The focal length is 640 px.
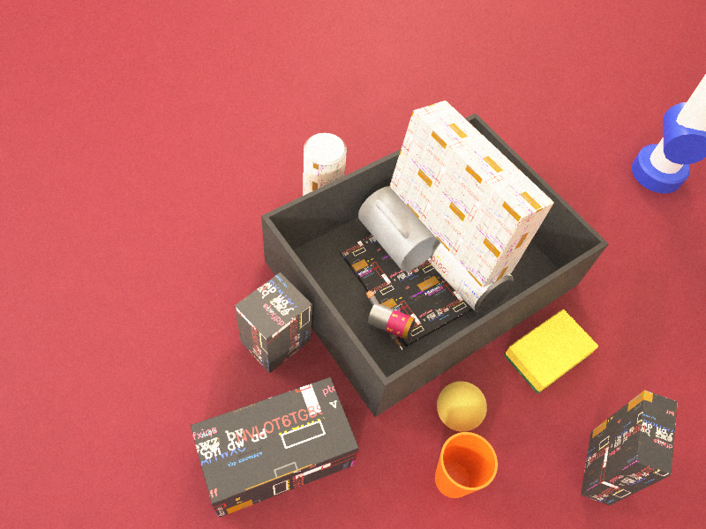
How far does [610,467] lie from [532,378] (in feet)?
0.546

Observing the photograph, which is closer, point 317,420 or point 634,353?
point 317,420

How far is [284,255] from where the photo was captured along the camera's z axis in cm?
89.3

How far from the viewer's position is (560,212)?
96.7 centimetres

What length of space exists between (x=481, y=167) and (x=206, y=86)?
61.2cm

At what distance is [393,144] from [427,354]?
48.0 cm

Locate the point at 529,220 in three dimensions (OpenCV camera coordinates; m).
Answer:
(0.220, -0.055, 0.798)

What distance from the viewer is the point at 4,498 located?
2.598 ft

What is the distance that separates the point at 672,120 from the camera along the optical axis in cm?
106.4

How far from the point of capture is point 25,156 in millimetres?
1075

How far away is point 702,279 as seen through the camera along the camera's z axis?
1.047 m

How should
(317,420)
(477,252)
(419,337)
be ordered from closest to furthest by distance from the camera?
(317,420) < (477,252) < (419,337)

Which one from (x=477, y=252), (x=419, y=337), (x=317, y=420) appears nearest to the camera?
(x=317, y=420)

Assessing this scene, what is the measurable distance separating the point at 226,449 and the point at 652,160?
86.9 cm

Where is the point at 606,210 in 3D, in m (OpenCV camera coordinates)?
(0.441, -0.094, 1.110)

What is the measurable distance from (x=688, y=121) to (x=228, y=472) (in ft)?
2.884

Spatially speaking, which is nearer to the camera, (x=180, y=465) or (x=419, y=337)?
(x=180, y=465)

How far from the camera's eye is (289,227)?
956 millimetres

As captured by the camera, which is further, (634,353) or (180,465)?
(634,353)

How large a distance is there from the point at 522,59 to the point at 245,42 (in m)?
0.561

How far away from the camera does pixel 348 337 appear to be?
2.684 feet

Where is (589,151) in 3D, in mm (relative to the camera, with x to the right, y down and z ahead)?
(438, -210, 1182)

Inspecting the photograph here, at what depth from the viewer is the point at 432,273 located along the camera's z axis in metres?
0.998
